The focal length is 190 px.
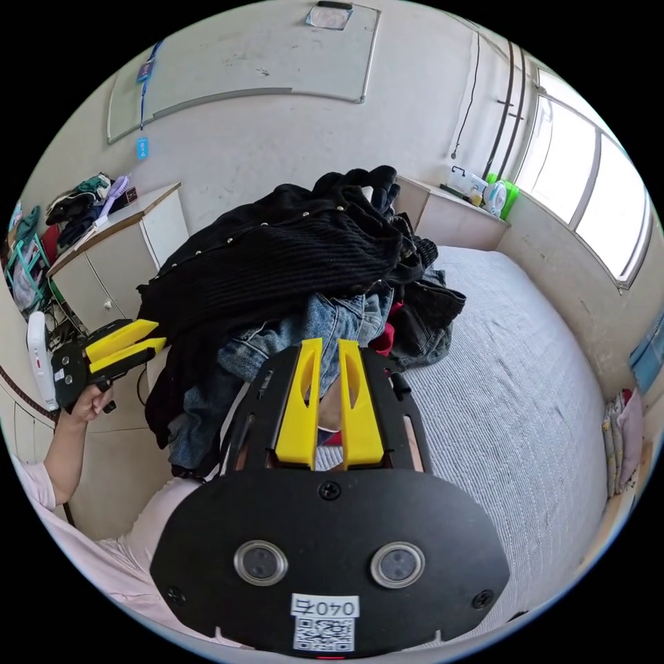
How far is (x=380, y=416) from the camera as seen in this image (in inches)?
2.80

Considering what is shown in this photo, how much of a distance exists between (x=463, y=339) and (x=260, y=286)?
2.443 feet

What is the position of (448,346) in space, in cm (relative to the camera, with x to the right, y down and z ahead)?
(39.6, 3.3, 59.2)

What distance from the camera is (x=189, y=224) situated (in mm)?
959

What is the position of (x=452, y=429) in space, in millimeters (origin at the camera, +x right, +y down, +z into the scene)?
(338, 263, 450)

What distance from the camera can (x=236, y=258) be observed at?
0.932 feet

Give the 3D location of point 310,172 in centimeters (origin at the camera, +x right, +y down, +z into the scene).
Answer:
(-15.5, -113.4, 103.3)

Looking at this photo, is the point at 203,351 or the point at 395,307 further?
the point at 395,307

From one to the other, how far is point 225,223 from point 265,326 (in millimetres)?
332

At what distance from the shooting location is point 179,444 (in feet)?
0.865

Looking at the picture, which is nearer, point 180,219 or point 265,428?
point 265,428

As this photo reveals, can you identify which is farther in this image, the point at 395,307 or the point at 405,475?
the point at 395,307

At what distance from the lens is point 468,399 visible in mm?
513

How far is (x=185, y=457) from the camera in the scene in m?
0.266

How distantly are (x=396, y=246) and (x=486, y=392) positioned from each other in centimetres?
59.4

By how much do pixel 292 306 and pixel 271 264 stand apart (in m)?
0.073

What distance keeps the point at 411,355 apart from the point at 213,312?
18.72 inches

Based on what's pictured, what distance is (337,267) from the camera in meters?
0.290

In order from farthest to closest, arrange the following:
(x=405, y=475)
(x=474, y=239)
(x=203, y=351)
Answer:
(x=474, y=239) → (x=203, y=351) → (x=405, y=475)

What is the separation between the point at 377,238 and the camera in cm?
33.8

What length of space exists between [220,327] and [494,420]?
2.613ft

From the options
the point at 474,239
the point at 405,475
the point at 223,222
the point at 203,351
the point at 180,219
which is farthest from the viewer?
the point at 474,239

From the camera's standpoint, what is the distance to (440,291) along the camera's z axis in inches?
19.32
